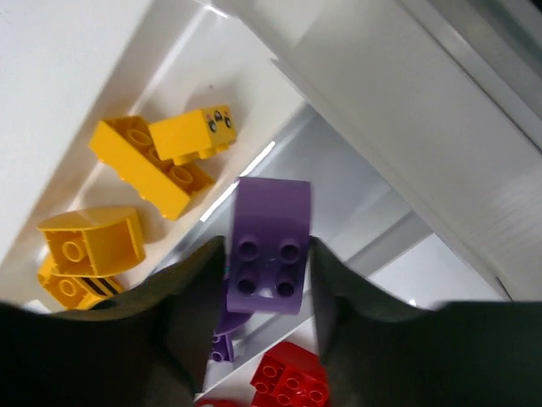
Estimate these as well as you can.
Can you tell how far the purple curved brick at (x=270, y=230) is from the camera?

About 5.5 inches

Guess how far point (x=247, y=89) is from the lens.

About 7.2 inches

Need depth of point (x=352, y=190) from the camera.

About 7.2 inches

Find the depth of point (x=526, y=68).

About 6.5 inches

